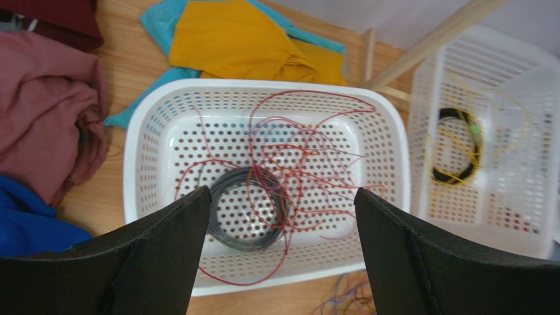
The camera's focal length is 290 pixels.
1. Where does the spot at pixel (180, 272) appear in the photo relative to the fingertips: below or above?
The spot at pixel (180, 272) appears below the fingertips in the photo.
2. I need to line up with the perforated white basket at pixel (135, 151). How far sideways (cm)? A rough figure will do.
15 centimeters left, approximately.
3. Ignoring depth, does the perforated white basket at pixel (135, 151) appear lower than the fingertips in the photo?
No.
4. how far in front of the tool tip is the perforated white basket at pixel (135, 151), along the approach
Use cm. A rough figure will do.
About 11 centimeters along the axis.
